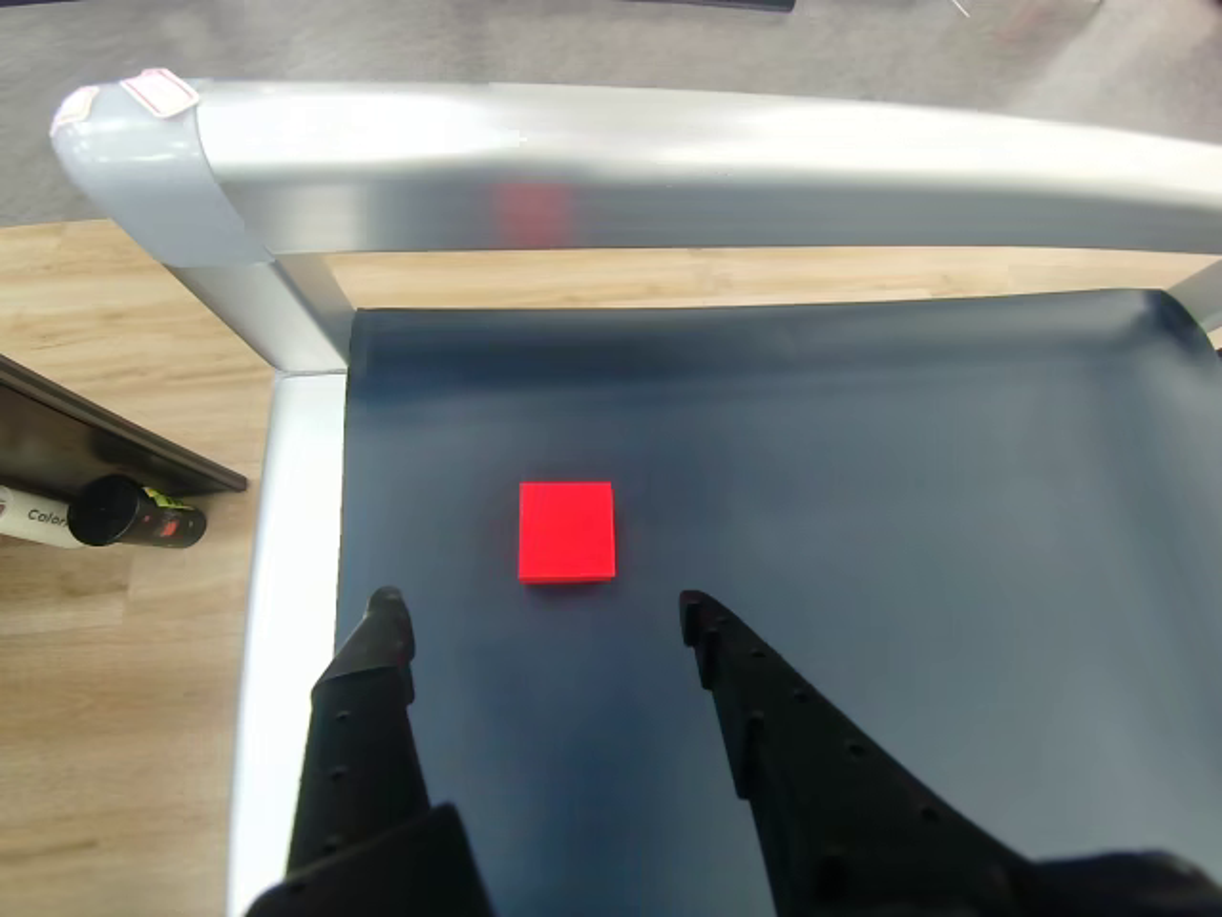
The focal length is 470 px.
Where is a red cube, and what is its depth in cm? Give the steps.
Position in the image: (566, 526)
Edges: (568, 484), (568, 581)
Apparent span = 581 - 484 = 97 px
True span ≈ 3.1 cm
Depth = focal length · true span / apparent span = 470 · 3.1 / 97 = 15.0 cm
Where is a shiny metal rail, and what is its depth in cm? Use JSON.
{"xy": [277, 172], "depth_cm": 10.8}
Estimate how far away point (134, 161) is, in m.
0.101
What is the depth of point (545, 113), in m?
0.112
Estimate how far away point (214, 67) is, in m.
1.238
